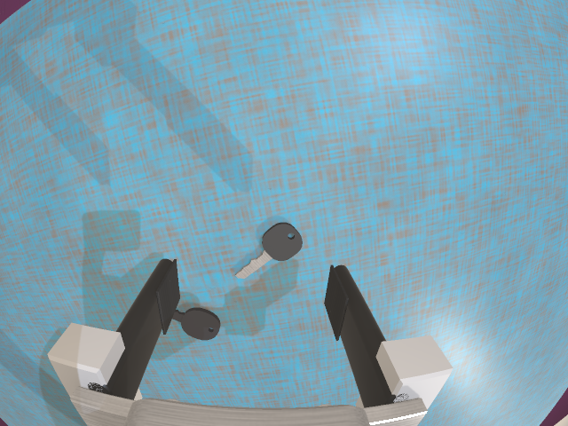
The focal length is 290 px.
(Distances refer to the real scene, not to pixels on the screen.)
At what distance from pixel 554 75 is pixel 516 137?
7.8cm

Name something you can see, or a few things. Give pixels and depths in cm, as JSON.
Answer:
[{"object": "key", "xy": [274, 248], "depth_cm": 16.7}]

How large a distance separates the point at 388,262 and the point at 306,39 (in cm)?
14.2

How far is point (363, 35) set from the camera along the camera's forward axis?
13.4 centimetres

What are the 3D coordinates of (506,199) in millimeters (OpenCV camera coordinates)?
(167, -10, 172)

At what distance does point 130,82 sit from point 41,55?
7.7 centimetres

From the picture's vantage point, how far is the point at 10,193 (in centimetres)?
14.5

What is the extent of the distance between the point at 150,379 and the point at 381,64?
11.51 inches

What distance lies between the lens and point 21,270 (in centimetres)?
16.5

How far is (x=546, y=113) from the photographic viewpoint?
152mm

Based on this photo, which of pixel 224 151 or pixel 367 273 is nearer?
pixel 224 151

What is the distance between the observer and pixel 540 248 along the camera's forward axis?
0.190 m

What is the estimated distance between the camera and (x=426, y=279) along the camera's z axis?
0.186 metres

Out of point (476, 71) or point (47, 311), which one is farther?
point (47, 311)

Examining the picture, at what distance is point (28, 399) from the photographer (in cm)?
22.9

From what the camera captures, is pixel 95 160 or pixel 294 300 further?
pixel 294 300

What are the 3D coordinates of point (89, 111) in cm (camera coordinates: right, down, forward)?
(-11.4, -6.1, 13.6)

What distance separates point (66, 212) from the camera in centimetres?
15.4
